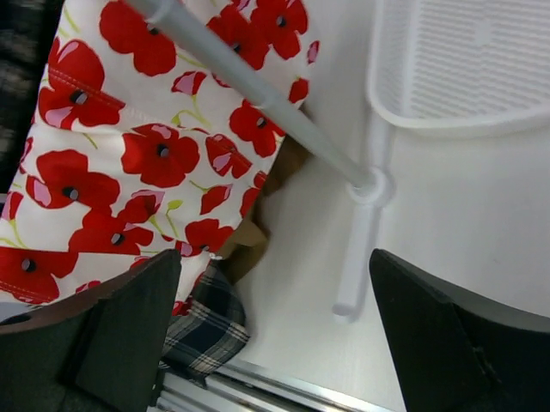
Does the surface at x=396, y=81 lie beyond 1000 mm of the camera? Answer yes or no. no
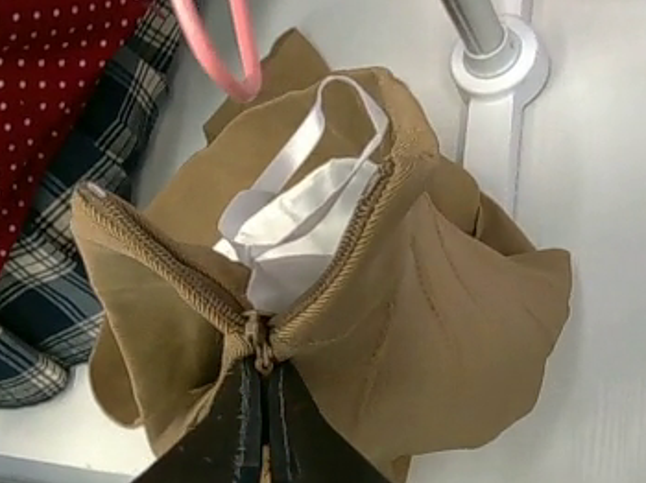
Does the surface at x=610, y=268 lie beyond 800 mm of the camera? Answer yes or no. no
